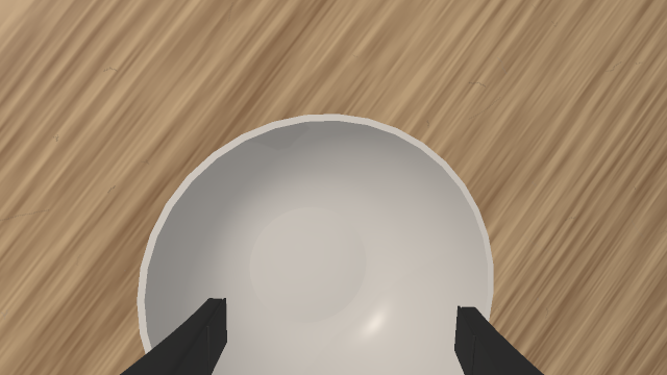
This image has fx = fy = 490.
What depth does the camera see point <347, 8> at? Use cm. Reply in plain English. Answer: Roughly 27.5 cm.
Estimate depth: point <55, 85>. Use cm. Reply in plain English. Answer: Roughly 24.8 cm.
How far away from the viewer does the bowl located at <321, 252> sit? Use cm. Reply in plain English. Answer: Depth: 28.1 cm.
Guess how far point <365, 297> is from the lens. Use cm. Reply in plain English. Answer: Depth: 28.9 cm.
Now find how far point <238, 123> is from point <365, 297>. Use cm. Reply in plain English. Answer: Close to 12.5 cm.
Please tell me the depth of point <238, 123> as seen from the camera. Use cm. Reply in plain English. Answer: Depth: 26.9 cm.
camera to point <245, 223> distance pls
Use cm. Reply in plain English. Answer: Roughly 26.8 cm from the viewpoint.
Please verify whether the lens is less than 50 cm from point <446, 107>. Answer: yep
